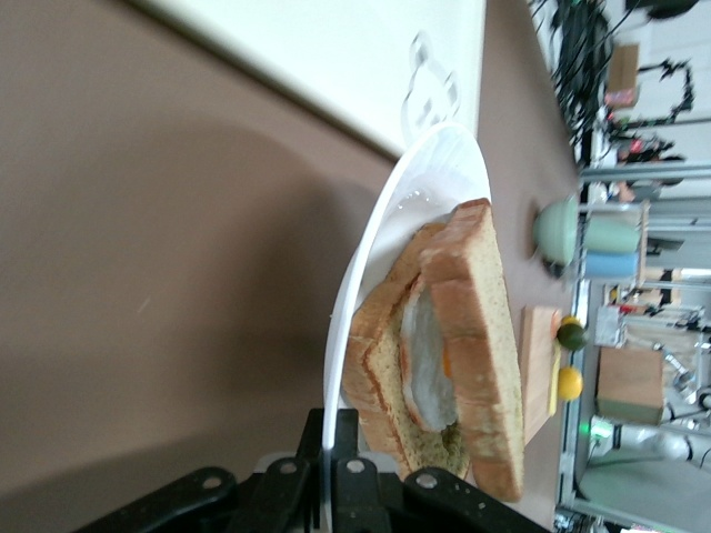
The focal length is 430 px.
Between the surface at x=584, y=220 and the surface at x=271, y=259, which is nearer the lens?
surface at x=271, y=259
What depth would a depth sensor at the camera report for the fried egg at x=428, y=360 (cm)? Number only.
19.0
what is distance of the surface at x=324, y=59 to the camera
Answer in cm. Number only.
24.0
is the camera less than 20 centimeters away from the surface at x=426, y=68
no
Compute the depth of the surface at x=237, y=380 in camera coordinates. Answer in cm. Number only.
20.0
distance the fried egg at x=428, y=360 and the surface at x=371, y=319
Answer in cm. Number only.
3.5
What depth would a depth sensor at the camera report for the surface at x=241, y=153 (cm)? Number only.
19.6
